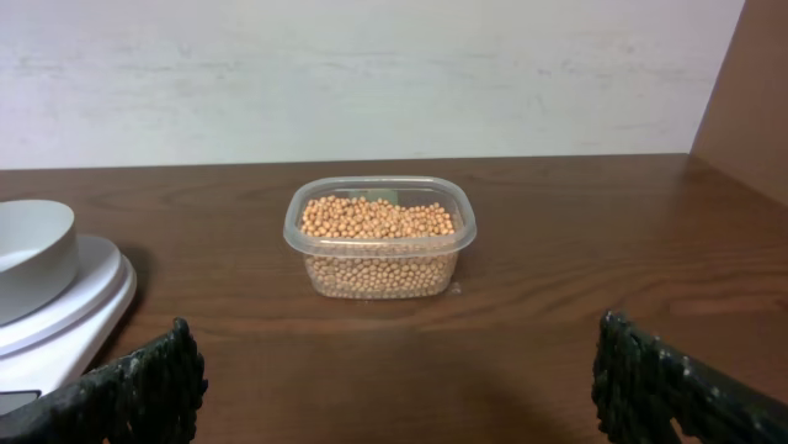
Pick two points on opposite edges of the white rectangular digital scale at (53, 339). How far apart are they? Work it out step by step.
Real span ≈ 5.1 cm
Edges: (36, 311), (92, 359)
Span in the image = √((92 − 36)² + (359 − 311)²) = 74 px
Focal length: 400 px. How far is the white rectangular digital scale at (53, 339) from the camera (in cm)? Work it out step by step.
Distance = focal length × real span / span in the image = 400 × 5.1 / 74 = 27.6 cm
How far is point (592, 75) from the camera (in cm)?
58.0
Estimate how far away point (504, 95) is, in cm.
58.4
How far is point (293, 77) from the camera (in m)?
0.549
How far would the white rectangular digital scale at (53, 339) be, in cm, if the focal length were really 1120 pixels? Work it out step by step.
Distance = focal length × real span / span in the image = 1120 × 5.1 / 74 = 77.2 cm
